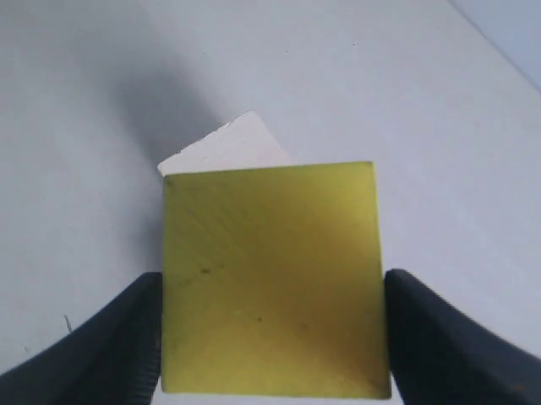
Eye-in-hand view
The real-world distance between the spot at (479,302) and the spot at (52,134) is approximately 39.5 cm.
The picture puts the spot at (493,139) at a depth of 41.3 cm.
Checking the spot at (169,223) against the spot at (479,302), the farther from the camera turns out to be the spot at (479,302).
The z-distance from the camera to the spot at (95,284) is 33.3 cm.
The distance from the spot at (493,139) to the spot at (434,100) is 6.9 cm.
The distance from the camera to the spot at (52,134) is 36.0 cm.
The distance between the lens and the spot at (434,100) is 41.6 cm.
